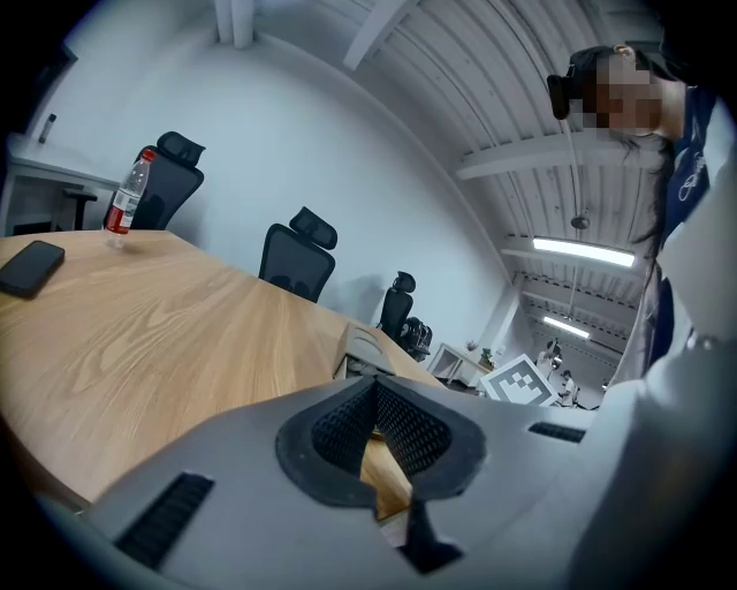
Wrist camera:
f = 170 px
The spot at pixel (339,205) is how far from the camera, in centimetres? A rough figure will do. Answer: Roughly 149cm.
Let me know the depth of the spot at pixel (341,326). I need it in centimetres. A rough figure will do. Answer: Roughly 70cm from the viewpoint.
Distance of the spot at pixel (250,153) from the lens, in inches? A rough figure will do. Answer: 40in, roughly.
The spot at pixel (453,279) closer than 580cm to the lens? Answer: Yes.
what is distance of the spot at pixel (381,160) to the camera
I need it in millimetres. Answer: 1519mm from the camera.
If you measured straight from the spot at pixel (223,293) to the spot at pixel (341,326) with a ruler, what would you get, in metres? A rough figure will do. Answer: It comes to 0.44m.
